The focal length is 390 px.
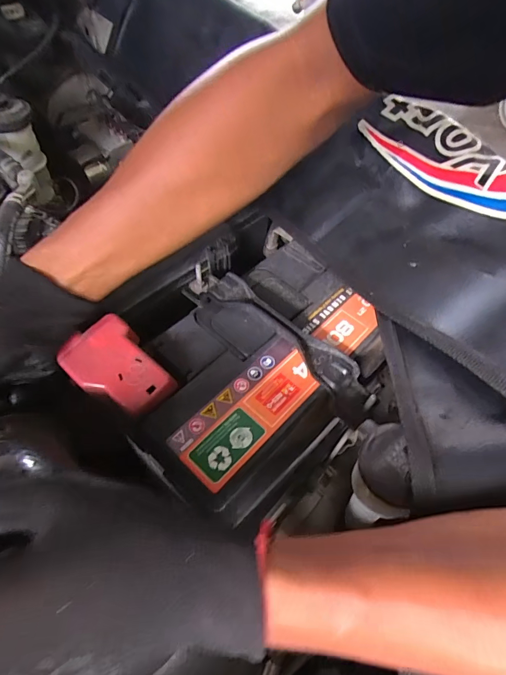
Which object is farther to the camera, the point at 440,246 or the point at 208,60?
the point at 208,60

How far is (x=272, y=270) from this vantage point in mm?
414

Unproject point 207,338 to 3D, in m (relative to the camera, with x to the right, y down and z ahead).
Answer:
(-0.042, 0.001, 0.354)

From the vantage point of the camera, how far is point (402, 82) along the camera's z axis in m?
0.234

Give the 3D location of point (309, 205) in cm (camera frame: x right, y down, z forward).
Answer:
(6.5, -15.1, 44.6)

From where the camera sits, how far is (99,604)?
0.160 metres

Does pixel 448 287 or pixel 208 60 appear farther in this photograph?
pixel 208 60

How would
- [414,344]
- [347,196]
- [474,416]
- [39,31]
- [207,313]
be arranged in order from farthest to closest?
[39,31]
[347,196]
[207,313]
[414,344]
[474,416]

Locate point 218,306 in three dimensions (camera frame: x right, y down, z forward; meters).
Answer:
(-0.033, -0.030, 0.374)

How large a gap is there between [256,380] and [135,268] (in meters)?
0.136

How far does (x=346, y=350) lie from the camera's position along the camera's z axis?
35.7 cm

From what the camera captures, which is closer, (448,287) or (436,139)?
(448,287)

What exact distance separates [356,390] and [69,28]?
25.48 inches

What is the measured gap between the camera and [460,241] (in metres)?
0.373

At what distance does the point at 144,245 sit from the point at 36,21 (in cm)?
49.6

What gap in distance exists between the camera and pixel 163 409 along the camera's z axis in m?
0.315

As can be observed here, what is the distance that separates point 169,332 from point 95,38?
1.671ft

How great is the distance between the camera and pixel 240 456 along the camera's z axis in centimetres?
29.3

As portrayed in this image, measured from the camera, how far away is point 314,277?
16.12 inches

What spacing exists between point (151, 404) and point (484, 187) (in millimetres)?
367

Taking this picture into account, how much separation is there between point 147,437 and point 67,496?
0.412 feet

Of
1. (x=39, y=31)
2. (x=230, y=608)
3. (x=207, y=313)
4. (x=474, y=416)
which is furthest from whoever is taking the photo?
(x=39, y=31)

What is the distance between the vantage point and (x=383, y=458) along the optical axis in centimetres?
25.1
